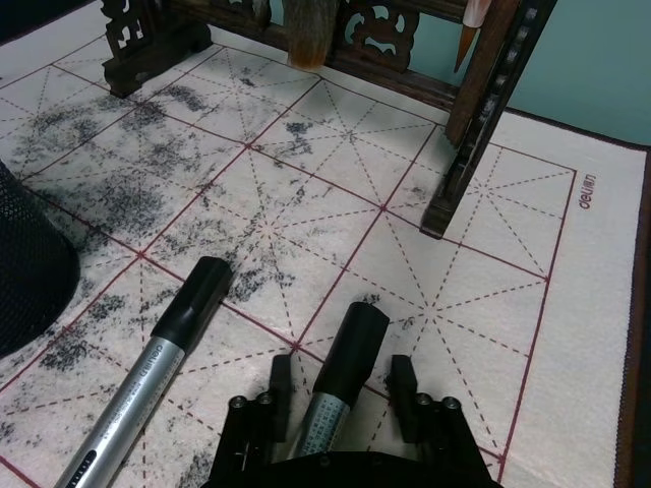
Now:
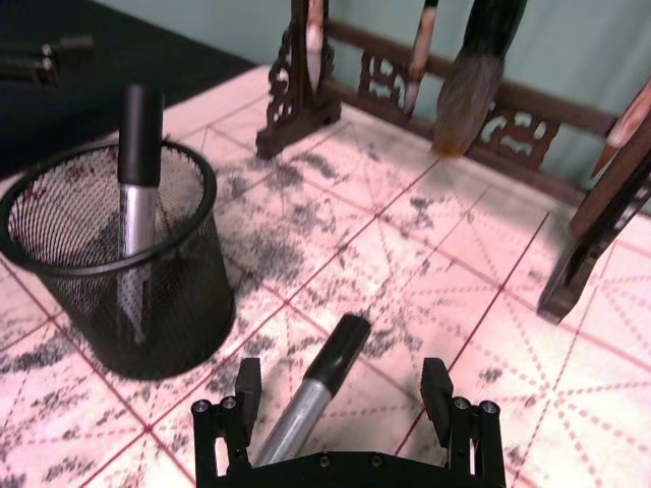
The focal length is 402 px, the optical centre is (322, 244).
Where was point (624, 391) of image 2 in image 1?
[501, 298]
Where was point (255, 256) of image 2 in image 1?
[105, 207]
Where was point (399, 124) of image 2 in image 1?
[255, 35]
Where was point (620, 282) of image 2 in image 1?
[506, 187]
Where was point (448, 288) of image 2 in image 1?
[324, 215]
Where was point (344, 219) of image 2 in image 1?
[210, 154]
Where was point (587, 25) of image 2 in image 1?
out of view
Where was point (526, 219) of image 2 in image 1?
[413, 133]
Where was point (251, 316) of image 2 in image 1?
[98, 276]
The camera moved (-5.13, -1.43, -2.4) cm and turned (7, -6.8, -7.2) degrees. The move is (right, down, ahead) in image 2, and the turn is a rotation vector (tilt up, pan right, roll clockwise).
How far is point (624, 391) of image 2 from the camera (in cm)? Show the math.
Match in image 1: (501, 298)
Lens distortion: small
Corrected for the turn = (501, 298) rotated by (-7, 6.8, 7.2) degrees = (555, 382)
Shift in x = 555 - 624 = -69 px
Pixels from centre = 555 - 322 = 233 px
Depth = (focal length * move right - pixels from centre * move ahead) / shift = (402 * (-5.13) - 233 * (-2.4)) / (-69) = (-2062.26 - (-559.2)) / (-69) = -1503.06 / (-69) = 21.8 cm
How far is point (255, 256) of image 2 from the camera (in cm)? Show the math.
Match in image 1: (105, 207)
Lens distortion: small
Corrected for the turn = (105, 207) rotated by (-7, 6.8, 7.2) degrees = (167, 234)
Shift in x = 167 - 255 = -88 px
Pixels from centre = 167 - 322 = -155 px
Depth = (focal length * move right - pixels from centre * move ahead) / shift = (402 * (-5.13) - (-155) * (-2.4)) / (-88) = (-2062.26 - 372) / (-88) = -2434.26 / (-88) = 27.7 cm
